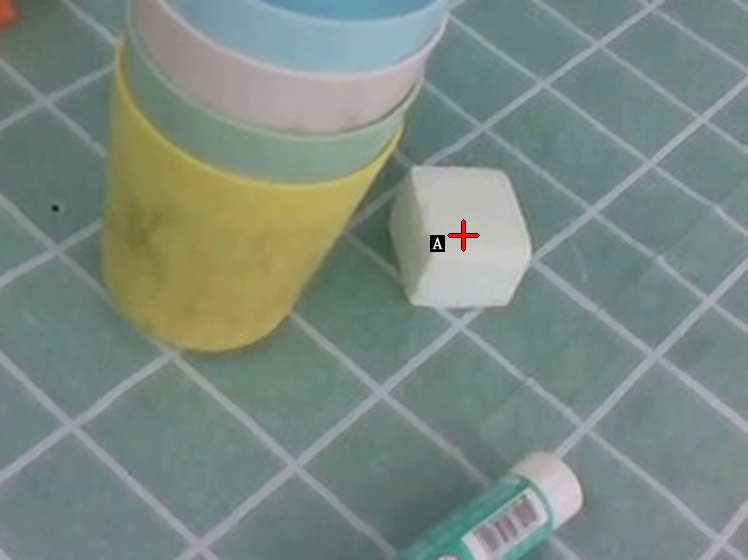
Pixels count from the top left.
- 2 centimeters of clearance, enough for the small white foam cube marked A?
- no
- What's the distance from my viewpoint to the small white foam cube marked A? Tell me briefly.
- The depth of the small white foam cube marked A is 49.8 centimeters.
